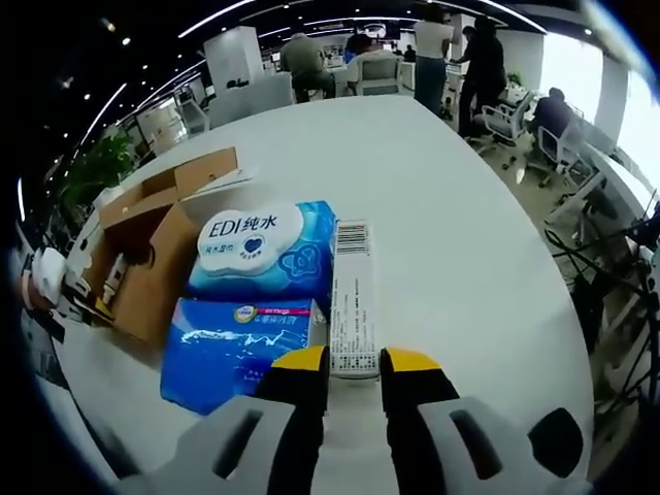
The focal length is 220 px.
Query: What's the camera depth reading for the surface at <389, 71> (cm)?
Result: 157.1
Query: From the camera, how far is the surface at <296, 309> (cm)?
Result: 13.4
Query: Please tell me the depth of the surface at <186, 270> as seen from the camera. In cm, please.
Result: 20.9
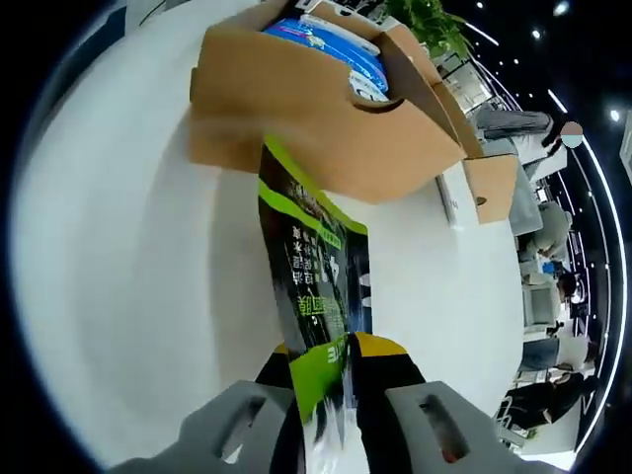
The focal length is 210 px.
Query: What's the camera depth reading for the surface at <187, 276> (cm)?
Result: 11.0
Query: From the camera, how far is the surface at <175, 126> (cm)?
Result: 11.9
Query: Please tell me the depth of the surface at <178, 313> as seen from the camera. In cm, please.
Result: 9.9
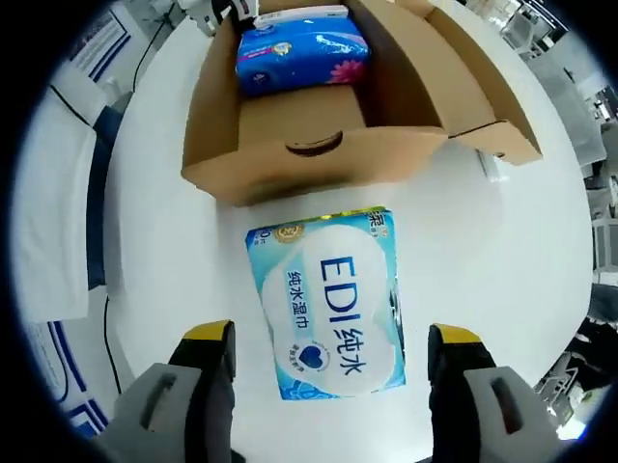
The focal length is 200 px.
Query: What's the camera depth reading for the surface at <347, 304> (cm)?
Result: 10.8
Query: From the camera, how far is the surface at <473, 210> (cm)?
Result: 18.0
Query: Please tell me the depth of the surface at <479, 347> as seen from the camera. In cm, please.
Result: 6.1
